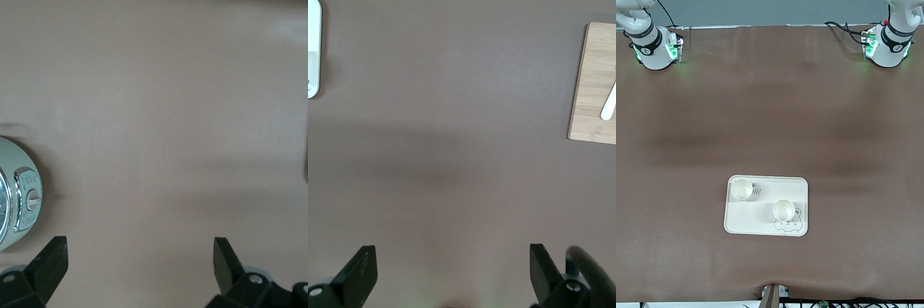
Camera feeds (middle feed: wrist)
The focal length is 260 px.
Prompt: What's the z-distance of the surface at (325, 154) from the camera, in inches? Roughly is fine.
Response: Somewhere near 25 in.

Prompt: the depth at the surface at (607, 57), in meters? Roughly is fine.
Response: Depth: 0.52 m.

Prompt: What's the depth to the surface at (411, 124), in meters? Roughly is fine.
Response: Roughly 0.59 m.

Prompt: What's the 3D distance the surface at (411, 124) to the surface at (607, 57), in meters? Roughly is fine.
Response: Around 0.44 m.

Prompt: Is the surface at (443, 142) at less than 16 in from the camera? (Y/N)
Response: N.

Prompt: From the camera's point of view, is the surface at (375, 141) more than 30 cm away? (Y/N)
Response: Y.

